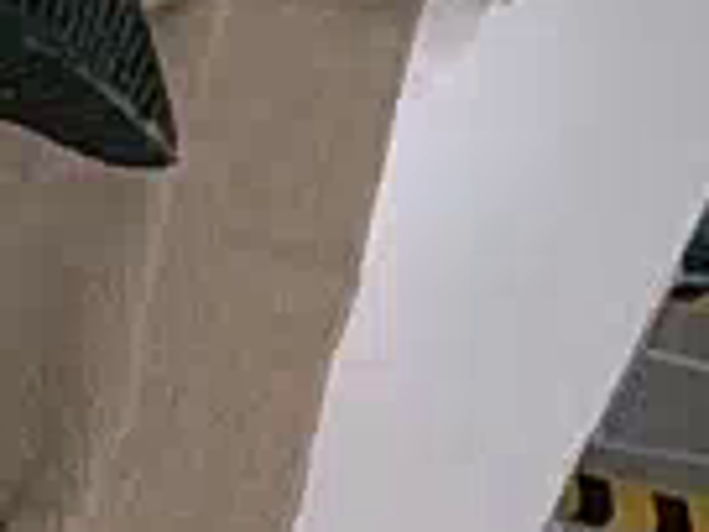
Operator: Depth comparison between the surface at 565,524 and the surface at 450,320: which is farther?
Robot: the surface at 565,524
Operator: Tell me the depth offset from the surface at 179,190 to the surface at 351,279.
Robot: 66 millimetres
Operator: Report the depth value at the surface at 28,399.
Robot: 334 millimetres
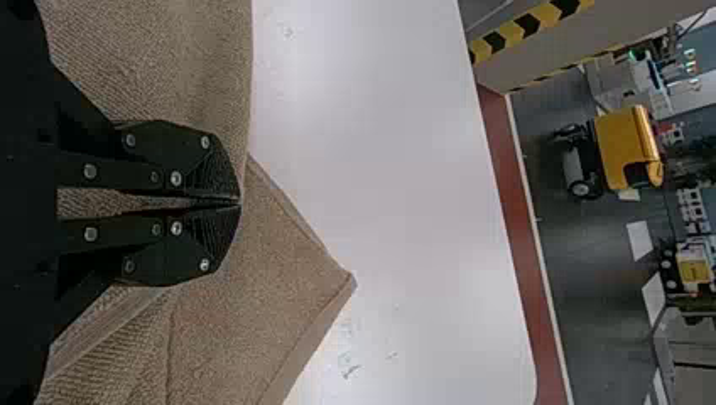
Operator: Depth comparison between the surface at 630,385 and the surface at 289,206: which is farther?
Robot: the surface at 630,385
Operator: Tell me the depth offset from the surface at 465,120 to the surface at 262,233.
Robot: -249 millimetres
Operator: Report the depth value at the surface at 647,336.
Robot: 4870 millimetres
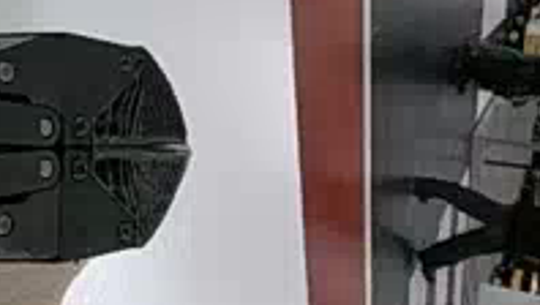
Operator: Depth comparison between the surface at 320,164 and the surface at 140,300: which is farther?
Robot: the surface at 320,164
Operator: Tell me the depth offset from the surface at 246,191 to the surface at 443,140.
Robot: 4601 millimetres
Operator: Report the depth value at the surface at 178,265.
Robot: 475 millimetres
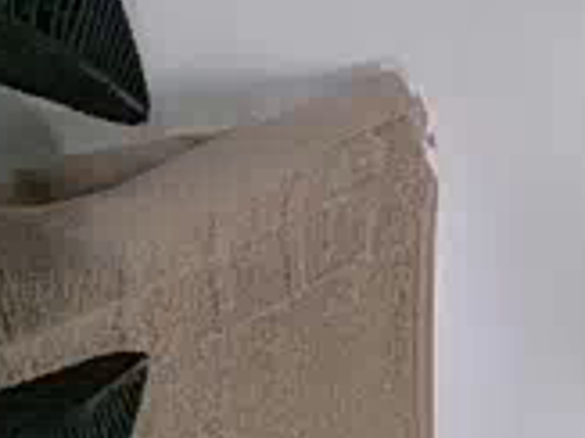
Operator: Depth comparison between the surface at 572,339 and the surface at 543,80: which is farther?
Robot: the surface at 572,339
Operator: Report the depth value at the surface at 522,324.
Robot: 381 millimetres
